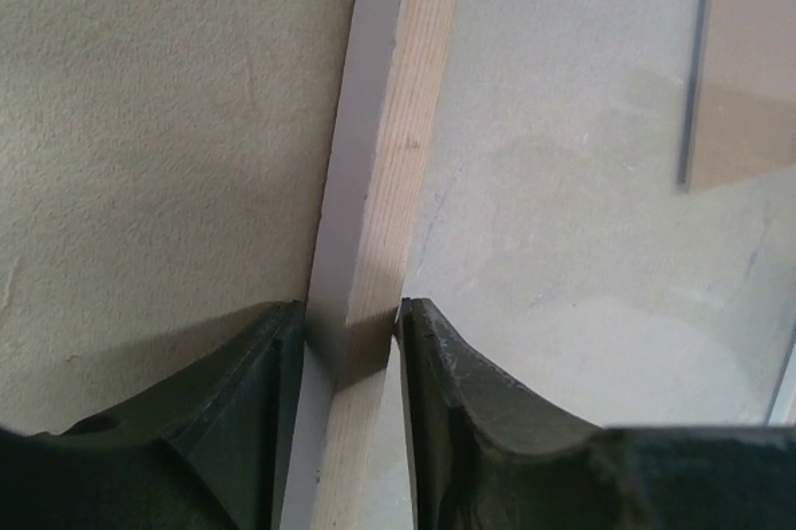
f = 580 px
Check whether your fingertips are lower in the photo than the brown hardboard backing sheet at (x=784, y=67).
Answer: yes
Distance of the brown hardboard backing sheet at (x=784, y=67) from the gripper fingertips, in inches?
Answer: 9.1
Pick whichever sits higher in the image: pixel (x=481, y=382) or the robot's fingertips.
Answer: the robot's fingertips
